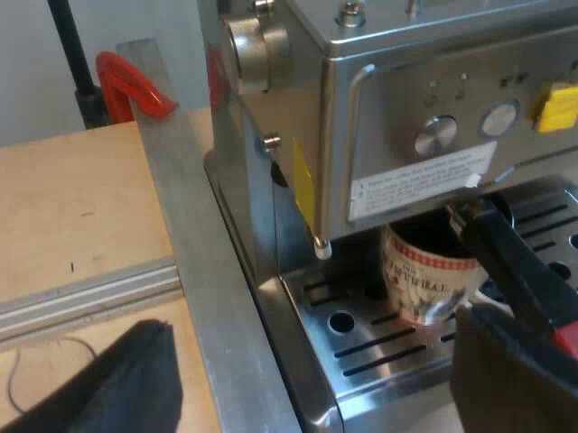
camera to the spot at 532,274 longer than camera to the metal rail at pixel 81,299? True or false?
False.
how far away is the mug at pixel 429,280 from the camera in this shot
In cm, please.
Estimated at 34.8cm.
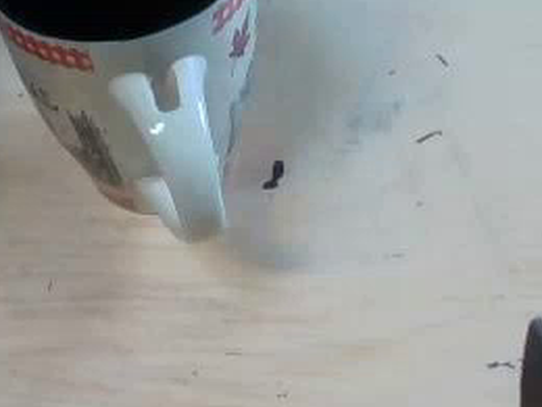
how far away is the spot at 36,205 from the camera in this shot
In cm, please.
Estimated at 45.0cm.
